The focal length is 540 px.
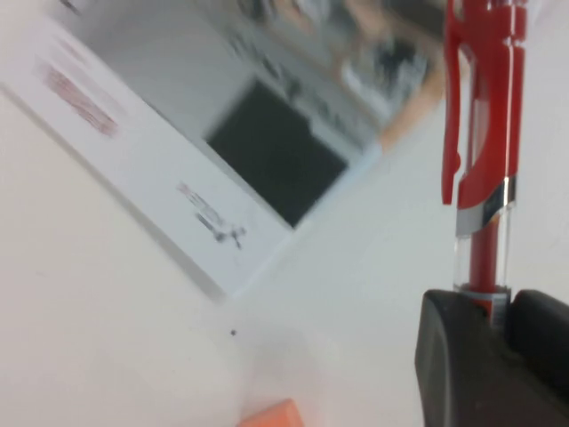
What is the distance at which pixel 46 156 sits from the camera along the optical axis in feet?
1.222

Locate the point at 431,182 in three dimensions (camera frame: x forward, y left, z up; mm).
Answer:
(331, -94, 23)

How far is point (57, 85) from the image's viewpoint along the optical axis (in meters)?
0.375

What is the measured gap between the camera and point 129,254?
35.7 centimetres

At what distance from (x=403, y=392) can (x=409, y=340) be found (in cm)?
3.1

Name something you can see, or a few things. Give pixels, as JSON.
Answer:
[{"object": "pen", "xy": [484, 133]}]

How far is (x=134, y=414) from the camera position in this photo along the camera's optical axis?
0.345 metres

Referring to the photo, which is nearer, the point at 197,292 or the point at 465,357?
the point at 465,357

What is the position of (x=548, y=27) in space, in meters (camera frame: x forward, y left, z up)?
(0.324, -0.161, 0.115)

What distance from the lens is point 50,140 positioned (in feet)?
1.223

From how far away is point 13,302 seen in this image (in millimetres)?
367

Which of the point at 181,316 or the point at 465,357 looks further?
the point at 181,316

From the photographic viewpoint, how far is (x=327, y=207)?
33.7 cm

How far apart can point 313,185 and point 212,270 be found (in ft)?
0.277

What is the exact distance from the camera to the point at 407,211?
13.06 inches

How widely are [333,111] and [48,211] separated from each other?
20.3cm

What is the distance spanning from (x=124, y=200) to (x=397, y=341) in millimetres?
198

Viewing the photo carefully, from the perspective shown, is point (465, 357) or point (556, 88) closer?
point (465, 357)
